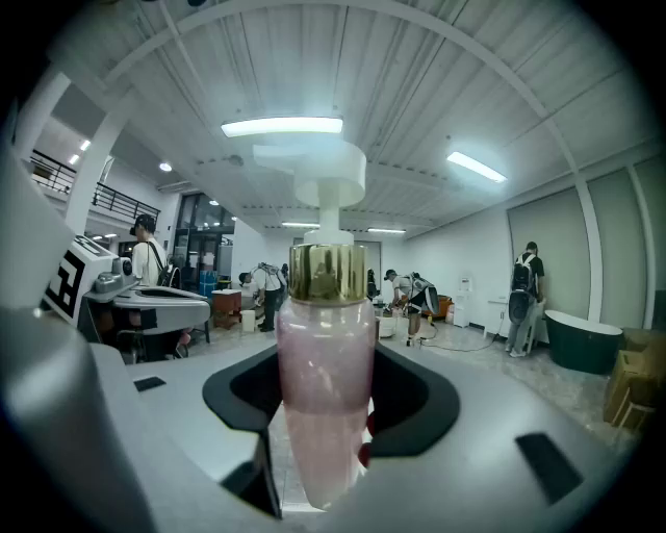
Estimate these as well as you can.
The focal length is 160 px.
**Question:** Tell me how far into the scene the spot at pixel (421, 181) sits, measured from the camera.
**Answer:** Around 223.7 centimetres.

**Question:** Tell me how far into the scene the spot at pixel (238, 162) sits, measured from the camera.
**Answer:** Around 158.3 centimetres.

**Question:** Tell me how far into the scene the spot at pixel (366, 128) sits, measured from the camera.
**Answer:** Around 152.5 centimetres.

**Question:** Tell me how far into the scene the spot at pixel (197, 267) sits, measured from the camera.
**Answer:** Around 578.0 centimetres.

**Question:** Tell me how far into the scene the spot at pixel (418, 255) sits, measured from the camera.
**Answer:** Around 527.1 centimetres.

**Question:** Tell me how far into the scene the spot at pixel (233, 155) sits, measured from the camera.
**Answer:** Around 146.9 centimetres.

